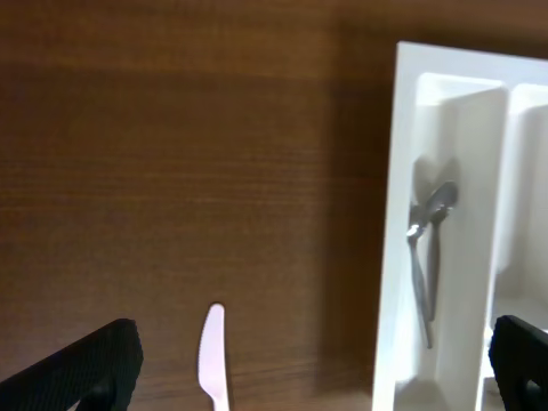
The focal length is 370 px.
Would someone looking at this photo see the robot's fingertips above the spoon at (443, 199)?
No
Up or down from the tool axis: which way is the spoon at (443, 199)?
Down
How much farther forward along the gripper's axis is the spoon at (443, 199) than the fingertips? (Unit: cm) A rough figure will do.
22 centimetres
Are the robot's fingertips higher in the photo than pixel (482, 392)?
Yes
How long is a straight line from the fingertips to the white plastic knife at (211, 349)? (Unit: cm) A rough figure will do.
25 centimetres
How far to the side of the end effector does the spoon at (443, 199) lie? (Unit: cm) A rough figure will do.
Right 11 centimetres
